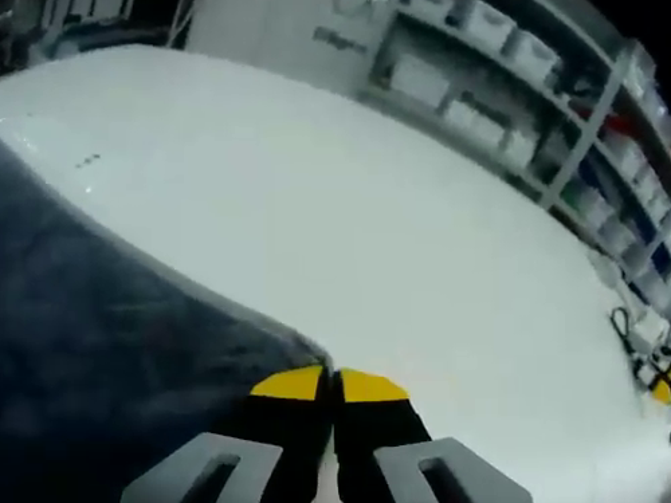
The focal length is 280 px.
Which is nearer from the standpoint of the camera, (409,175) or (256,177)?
(256,177)

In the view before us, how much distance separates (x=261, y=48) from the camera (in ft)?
6.17

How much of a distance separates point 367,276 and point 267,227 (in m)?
0.07

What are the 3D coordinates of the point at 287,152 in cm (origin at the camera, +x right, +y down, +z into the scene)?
(-4.8, -10.2, 27.8)

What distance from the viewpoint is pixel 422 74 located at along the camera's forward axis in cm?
155.2

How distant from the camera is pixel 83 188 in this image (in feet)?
0.46

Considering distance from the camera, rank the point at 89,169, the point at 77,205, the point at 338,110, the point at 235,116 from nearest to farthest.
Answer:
the point at 77,205 → the point at 89,169 → the point at 235,116 → the point at 338,110

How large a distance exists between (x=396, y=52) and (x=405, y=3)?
1.852 feet

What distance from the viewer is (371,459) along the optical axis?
0.06 m

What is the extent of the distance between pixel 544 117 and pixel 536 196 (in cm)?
72.3

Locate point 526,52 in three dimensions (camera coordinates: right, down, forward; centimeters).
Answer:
(114.1, -112.9, 106.6)

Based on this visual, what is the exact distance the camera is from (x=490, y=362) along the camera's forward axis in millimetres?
166

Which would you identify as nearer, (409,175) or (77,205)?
(77,205)

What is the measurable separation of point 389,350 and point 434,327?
42mm

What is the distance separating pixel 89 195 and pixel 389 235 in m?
0.23

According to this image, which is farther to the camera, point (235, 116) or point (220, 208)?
point (235, 116)

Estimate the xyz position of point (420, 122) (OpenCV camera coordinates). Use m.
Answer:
(0.691, -1.017, 2.035)

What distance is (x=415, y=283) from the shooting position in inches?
7.78

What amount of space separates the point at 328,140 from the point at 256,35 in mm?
2266

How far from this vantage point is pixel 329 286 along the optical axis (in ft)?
0.55

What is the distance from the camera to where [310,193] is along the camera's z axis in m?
0.23

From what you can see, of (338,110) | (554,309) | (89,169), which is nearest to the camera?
(89,169)

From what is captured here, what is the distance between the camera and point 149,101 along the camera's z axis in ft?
0.90
